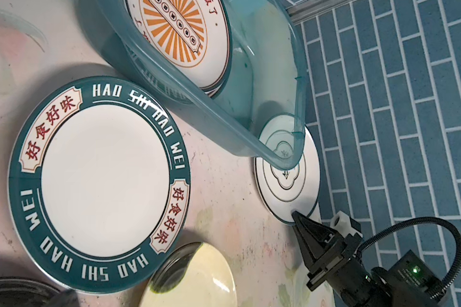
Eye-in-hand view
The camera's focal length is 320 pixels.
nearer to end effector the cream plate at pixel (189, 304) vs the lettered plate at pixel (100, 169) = The lettered plate.
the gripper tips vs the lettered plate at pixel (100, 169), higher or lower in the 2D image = Lower.
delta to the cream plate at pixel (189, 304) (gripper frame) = Left by 4.8 cm / down by 24.4 cm / forward by 16.9 cm.
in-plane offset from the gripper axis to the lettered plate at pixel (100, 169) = Left by 12.4 cm / down by 9.0 cm.
